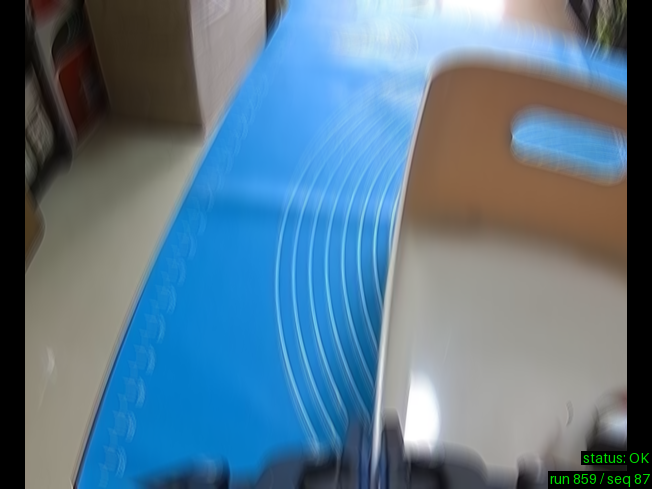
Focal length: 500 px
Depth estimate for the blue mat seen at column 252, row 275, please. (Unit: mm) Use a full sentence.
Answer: The blue mat seen at column 252, row 275 has a depth from the camera of 292 mm.
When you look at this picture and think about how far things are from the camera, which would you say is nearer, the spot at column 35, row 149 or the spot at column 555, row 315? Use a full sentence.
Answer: In the depth comparison of the spot at column 35, row 149 and the spot at column 555, row 315, the closer one is the spot at column 555, row 315.
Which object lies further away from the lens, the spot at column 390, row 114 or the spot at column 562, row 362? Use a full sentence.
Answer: Between the spot at column 390, row 114 and the spot at column 562, row 362, the object deeper in the scene is the spot at column 390, row 114.
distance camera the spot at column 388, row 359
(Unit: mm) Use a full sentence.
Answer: The distance from the camera to the spot at column 388, row 359 comes out to 256 mm.
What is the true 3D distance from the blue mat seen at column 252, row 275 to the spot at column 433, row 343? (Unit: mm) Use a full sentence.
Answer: In the real scene, the blue mat seen at column 252, row 275 and the spot at column 433, row 343 are separated by 110 mm, point to point.
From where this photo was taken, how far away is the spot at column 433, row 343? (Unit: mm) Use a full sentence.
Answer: The camera sees the spot at column 433, row 343 at a depth of 267 mm.
